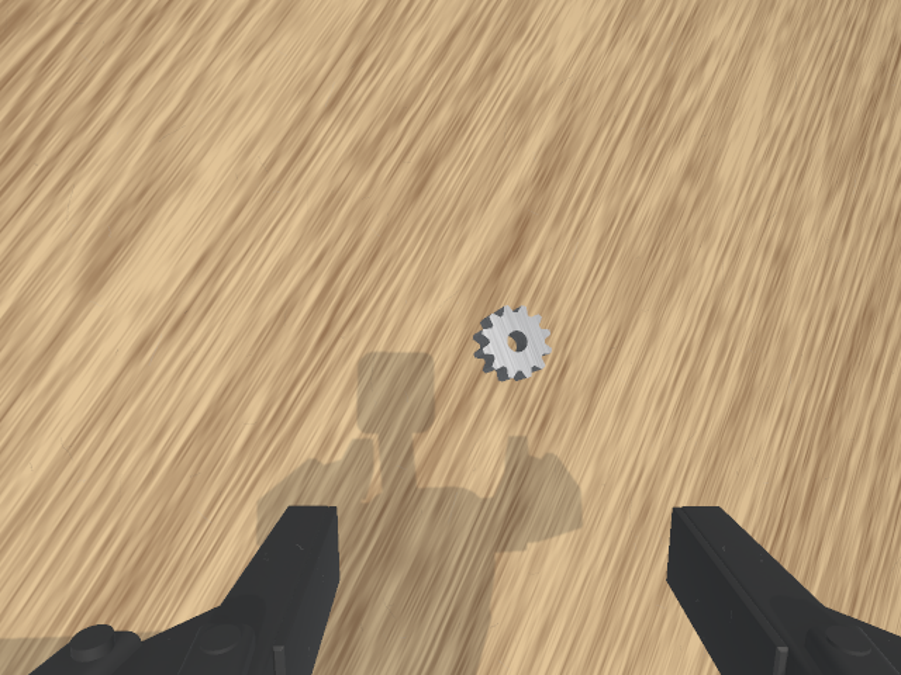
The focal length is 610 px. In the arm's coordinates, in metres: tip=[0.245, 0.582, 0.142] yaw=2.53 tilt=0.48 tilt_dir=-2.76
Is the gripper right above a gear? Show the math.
Gear: pixel (523, 339)
Spot straight below the gripper: (366, 489)
Error right in the picture ≈ 0.074 m
Error up in the picture ≈ 0.072 m
Picture right, in the arm's axes = (cos(yaw), sin(yaw)) = (cos(2.53), sin(2.53)) = (-0.819, 0.574)
Picture up, in the arm's axes = (-sin(yaw), cos(yaw)) = (-0.574, -0.819)
Move = error right × picture right + error up × picture up = 0.074 × (-0.819, 0.574) + 0.072 × (-0.574, -0.819) = (-0.102, -0.016) m
Target = tip + move = (0.245, 0.582) + (-0.102, -0.016) = (0.143, 0.566) m
Length of the move = √((-0.102)² + (-0.016)²) = 0.103 m
Lined up (within 0.02 m)? 0.103 ≥ 0.02, so no
